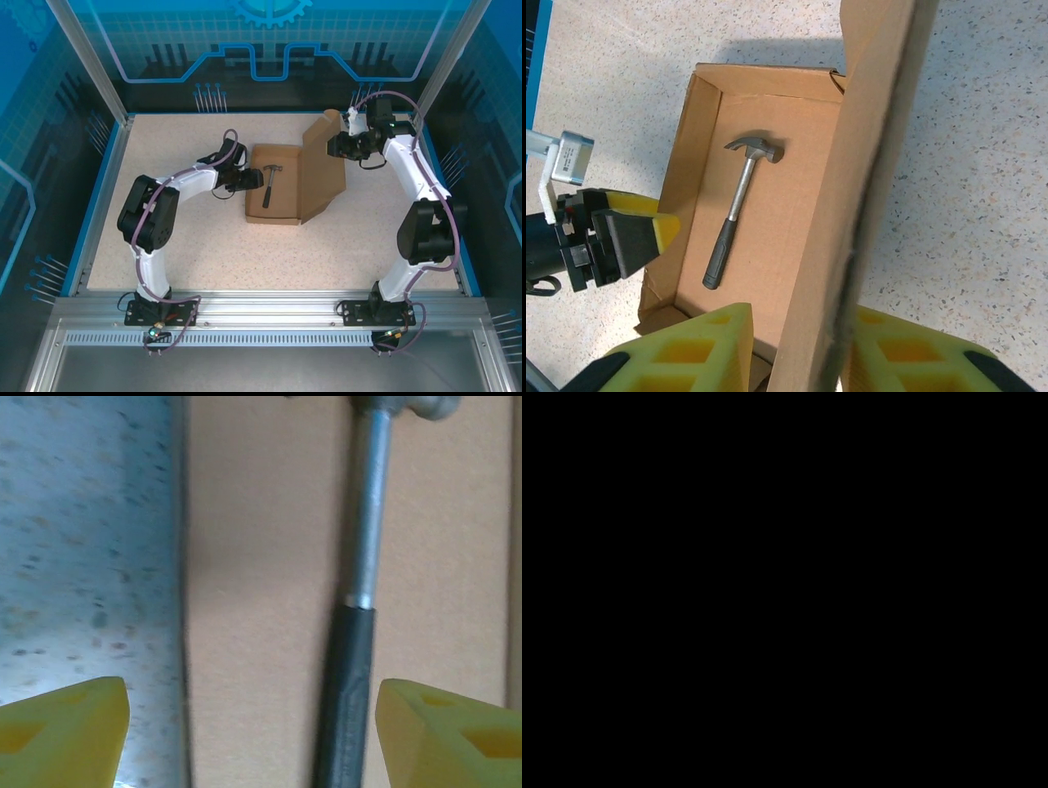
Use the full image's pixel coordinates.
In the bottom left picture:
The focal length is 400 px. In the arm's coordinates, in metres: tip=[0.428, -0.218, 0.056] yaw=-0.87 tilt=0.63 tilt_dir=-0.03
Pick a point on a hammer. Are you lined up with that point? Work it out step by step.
Hammer: at (366, 563)
Going straight down, the gripper lands at: (197, 654)
Error right in the image ≈ 0.061 m
Error up in the image ≈ 0.029 m
Image right, in the arm's axes = (cos(yaw), sin(yaw)) = (cos(-0.87), sin(-0.87)) = (0.645, -0.764)
Image up, in the arm's axes = (-sin(yaw), cos(yaw)) = (0.764, 0.645)
Move = error right × image right + error up × image up = 0.061 × (0.645, -0.764) + 0.029 × (0.764, 0.645) = (0.062, -0.028) m
Target = tip + move = (0.428, -0.218) + (0.062, -0.028) = (0.490, -0.246) m
Distance to move = √(0.062² + (-0.028)²) = 0.068 m
Lined up (within 0.02 m)? 0.068 ≥ 0.02, so no
